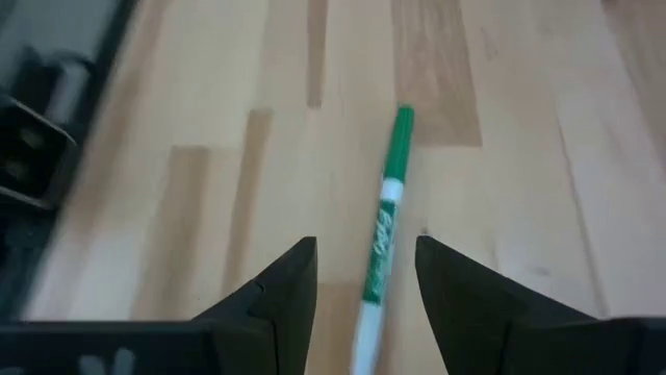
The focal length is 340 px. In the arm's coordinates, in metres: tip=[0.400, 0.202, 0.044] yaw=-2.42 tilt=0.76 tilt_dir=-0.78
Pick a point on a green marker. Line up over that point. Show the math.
Green marker: at (383, 242)
Spot straight below the gripper: (364, 274)
Error right in the image ≈ 0.010 m
Error up in the image ≈ 0.014 m
Image right, in the arm's axes = (cos(yaw), sin(yaw)) = (cos(-2.42), sin(-2.42)) = (-0.751, -0.661)
Image up, in the arm's axes = (-sin(yaw), cos(yaw)) = (0.661, -0.751)
Move = error right × image right + error up × image up = 0.010 × (-0.751, -0.661) + 0.014 × (0.661, -0.751) = (0.002, -0.017) m
Goal = tip + move = (0.400, 0.202) + (0.002, -0.017) = (0.402, 0.185) m
Length of the move = √(0.002² + (-0.017)²) = 0.017 m
Already lined up (within 0.02 m)? 0.017 < 0.02, so yes
